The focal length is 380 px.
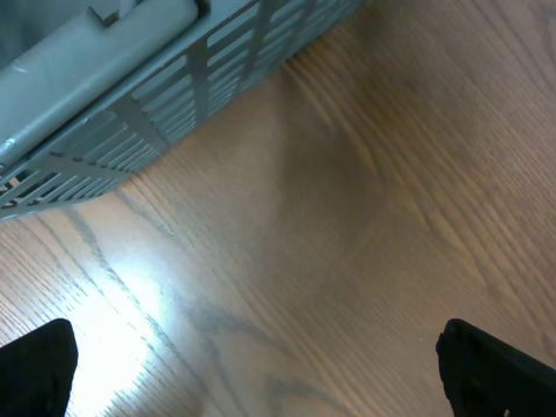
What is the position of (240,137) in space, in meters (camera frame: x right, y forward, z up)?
(-0.037, 0.363, 0.069)

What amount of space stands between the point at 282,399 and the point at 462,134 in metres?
0.321

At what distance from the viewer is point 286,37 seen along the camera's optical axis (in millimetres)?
235

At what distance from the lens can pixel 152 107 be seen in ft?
0.557

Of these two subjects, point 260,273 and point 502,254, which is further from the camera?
point 502,254

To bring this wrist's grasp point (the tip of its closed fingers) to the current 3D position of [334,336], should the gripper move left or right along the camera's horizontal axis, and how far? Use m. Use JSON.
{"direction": "right", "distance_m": 0.062}

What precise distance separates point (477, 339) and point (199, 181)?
0.304 meters

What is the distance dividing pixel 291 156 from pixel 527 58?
27.3 centimetres

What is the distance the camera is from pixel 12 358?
73mm

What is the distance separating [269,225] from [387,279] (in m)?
0.131

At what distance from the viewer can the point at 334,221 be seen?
1.231 feet

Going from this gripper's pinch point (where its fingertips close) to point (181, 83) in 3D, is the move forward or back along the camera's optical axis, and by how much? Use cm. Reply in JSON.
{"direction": "forward", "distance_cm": 7.3}

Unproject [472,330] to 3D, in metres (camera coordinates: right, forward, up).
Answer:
(0.043, 0.086, -0.027)

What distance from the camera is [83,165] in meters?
0.179

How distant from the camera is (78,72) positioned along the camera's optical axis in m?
0.078

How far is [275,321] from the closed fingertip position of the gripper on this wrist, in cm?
28.1

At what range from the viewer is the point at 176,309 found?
352 millimetres

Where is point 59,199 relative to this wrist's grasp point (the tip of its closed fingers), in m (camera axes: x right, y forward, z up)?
(-0.121, 0.118, 0.039)

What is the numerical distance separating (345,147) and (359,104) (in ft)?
0.150

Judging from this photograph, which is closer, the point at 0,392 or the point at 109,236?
the point at 0,392

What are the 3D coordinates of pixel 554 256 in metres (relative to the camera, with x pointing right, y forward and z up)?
(0.287, 0.408, -0.050)

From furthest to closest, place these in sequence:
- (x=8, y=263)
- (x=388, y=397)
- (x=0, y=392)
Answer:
(x=388, y=397) > (x=8, y=263) > (x=0, y=392)

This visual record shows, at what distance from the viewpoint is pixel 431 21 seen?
0.395m

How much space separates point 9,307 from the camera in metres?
0.330

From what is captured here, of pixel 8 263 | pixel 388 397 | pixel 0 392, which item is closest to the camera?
pixel 0 392

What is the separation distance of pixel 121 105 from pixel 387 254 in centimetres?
30.8
